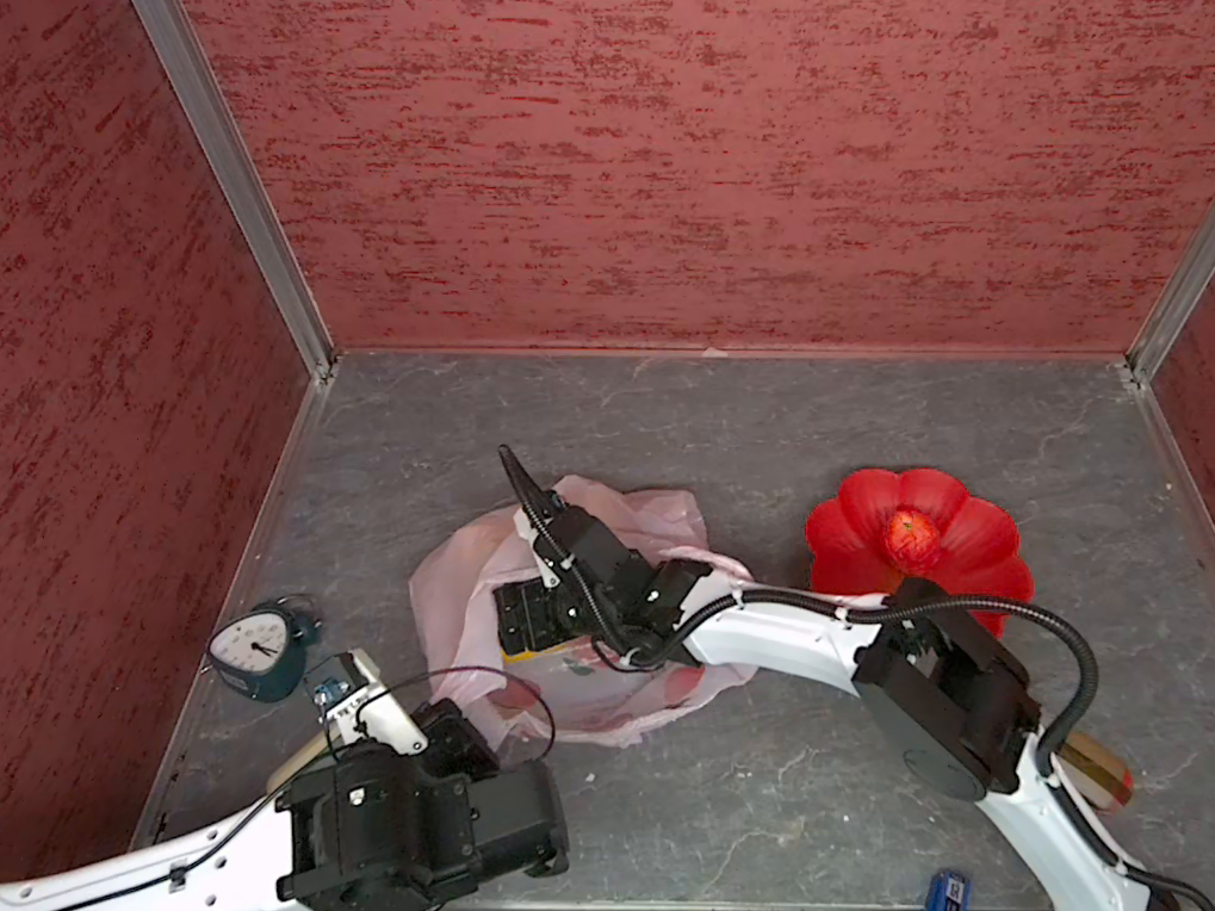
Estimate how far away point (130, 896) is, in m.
0.46
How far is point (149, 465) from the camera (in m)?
0.89
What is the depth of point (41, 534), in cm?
73.9
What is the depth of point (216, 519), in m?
1.02
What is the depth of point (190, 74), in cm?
92.8
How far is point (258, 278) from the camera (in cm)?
111.9
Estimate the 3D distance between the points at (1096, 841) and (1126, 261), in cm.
79.6
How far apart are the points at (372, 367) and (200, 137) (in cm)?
36.3
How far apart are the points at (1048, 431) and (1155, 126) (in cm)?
39.1
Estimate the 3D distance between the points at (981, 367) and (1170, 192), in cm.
31.8
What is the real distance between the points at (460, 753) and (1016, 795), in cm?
39.3
